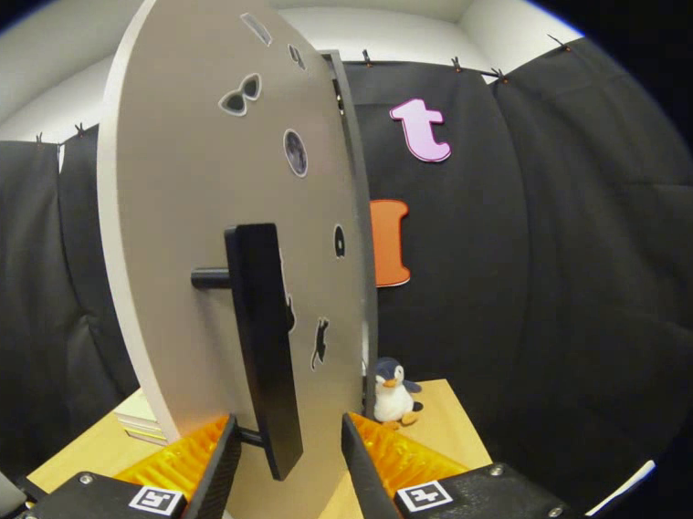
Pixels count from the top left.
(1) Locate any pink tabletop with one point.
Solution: I don't see any pink tabletop in this image.
(2) Find a wooden tabletop and give the pixel.
Solution: <452, 421>
(3) How far is pixel <452, 192> located from pixel <518, 366>? Answer in centimetres.
Solution: 70.8 centimetres
(4) Estimate how far from the lens pixel <94, 450> is. Answer in centimetres.
Solution: 40.4 centimetres
